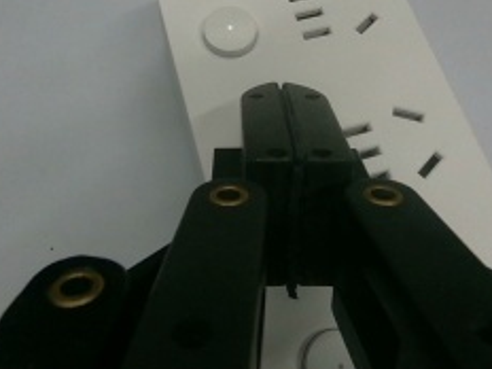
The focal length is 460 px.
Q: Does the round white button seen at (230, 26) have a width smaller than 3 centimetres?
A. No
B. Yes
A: B
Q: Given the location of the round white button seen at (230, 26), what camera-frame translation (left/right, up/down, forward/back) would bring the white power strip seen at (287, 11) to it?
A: 1.6 centimetres left, 0.5 centimetres down and 0.4 centimetres back
